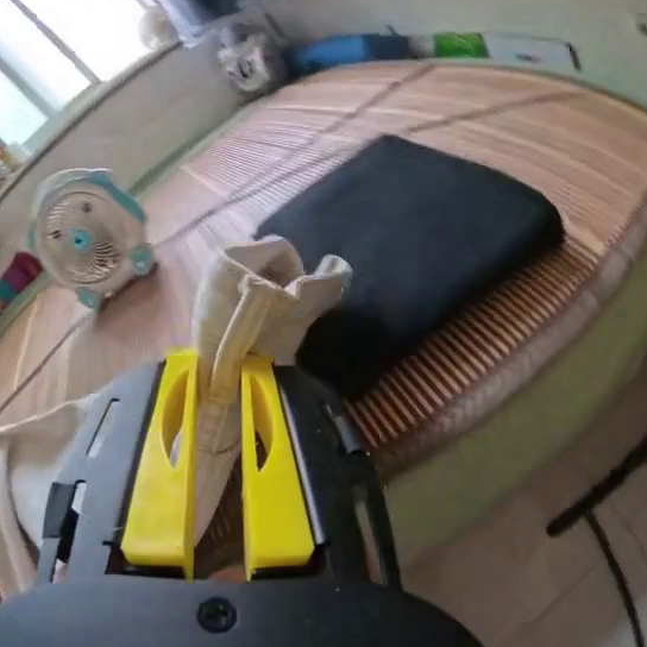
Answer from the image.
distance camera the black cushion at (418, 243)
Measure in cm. 43.8 cm.
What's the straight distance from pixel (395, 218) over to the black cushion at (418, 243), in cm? 6.9 cm.
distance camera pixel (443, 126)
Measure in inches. 26.4 in.
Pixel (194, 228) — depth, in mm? 846 mm.
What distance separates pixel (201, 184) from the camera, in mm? 1068 mm.
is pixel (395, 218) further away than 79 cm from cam Nope.
